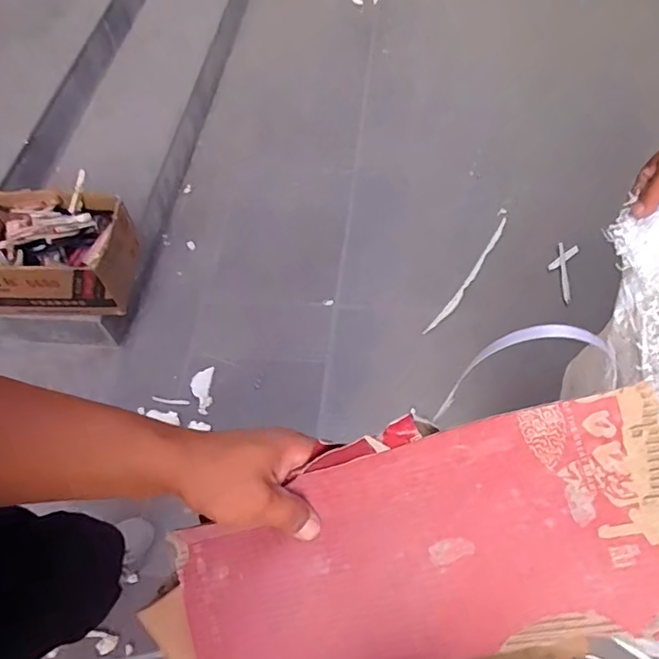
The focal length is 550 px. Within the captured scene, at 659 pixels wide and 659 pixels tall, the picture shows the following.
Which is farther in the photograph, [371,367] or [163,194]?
[163,194]

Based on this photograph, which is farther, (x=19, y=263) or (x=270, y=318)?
(x=270, y=318)

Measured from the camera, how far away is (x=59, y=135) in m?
1.650

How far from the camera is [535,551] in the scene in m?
0.380

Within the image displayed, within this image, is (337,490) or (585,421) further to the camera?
(337,490)

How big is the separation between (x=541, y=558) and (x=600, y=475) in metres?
0.077

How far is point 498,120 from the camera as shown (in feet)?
6.321

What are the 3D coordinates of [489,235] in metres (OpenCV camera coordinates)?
(0.526, -0.306, 1.788)

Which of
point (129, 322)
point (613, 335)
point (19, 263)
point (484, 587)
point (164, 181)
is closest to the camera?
point (484, 587)

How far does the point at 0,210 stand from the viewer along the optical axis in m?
1.440

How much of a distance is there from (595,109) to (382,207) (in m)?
0.835

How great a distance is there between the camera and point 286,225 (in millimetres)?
1866

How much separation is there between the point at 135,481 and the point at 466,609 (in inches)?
10.50

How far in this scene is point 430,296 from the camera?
1678 millimetres

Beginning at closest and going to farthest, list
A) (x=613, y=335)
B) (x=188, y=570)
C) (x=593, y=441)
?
1. (x=593, y=441)
2. (x=188, y=570)
3. (x=613, y=335)

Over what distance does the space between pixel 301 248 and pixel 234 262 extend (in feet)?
0.708

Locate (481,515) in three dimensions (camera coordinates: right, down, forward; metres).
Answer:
(0.114, 0.139, 0.396)

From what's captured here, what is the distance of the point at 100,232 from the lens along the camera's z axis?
143.0cm

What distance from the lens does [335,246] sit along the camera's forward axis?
1.821 meters

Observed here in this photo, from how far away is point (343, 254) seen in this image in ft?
5.919

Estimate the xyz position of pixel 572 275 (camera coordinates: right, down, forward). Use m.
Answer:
(0.774, -0.170, 1.698)

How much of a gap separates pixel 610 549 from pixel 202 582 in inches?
12.93

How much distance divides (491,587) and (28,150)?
1717mm
